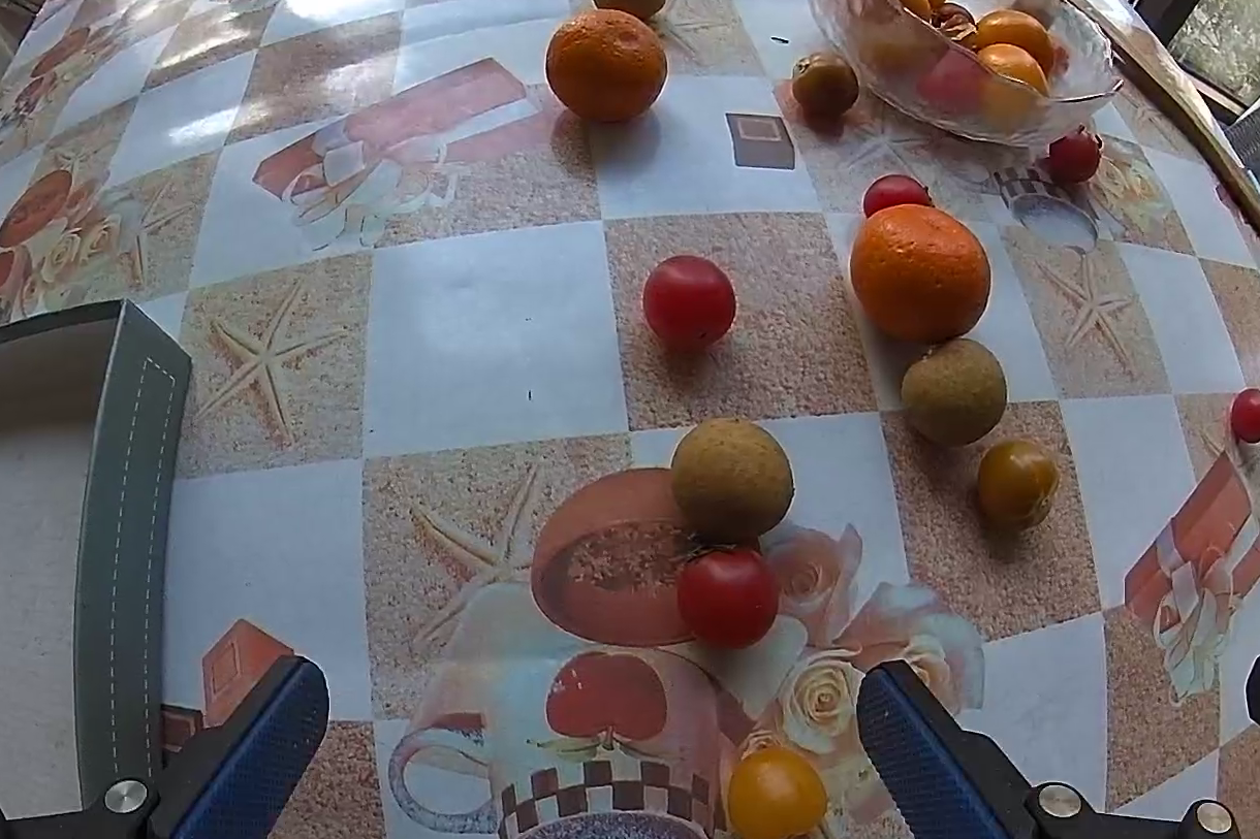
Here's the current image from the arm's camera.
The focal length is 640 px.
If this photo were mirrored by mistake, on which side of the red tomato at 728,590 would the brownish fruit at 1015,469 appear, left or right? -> left
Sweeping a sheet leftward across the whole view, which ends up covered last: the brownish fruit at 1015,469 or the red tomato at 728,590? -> the red tomato
